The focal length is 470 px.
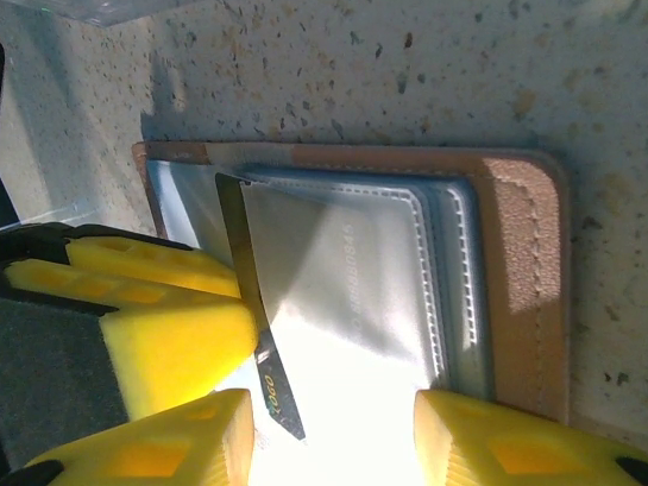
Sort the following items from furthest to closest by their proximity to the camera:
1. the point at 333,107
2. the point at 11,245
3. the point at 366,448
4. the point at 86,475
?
the point at 11,245 > the point at 366,448 > the point at 333,107 > the point at 86,475

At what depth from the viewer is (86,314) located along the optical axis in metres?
0.102

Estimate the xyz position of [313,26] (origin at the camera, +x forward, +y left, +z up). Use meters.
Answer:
(0.089, 0.002, 0.042)

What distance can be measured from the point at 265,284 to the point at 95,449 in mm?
61

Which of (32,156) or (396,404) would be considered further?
(32,156)

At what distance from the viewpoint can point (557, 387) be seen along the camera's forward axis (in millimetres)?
74

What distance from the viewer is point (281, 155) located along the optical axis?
0.360 feet

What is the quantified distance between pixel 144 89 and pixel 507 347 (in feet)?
0.461

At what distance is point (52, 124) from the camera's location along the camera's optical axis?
26.8 cm

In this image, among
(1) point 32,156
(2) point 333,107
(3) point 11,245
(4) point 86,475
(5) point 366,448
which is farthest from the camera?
(1) point 32,156

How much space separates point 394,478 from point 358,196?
75 millimetres

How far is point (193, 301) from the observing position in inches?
4.71

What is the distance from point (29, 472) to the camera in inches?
2.41

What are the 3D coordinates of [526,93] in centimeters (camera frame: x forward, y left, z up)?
(6.4, -2.8, 2.1)

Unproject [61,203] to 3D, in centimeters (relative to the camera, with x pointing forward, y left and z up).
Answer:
(34.4, 19.4, 2.9)

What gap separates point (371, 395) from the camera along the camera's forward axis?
4.16 inches

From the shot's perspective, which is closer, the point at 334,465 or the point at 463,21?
the point at 463,21

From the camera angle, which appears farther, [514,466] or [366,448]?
[366,448]

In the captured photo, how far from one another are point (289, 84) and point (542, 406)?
0.261ft

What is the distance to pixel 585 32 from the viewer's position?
5.6 centimetres

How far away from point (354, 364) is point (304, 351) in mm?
19

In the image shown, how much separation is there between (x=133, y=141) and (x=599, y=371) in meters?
0.174

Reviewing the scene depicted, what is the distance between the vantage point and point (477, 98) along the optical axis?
7.0 centimetres
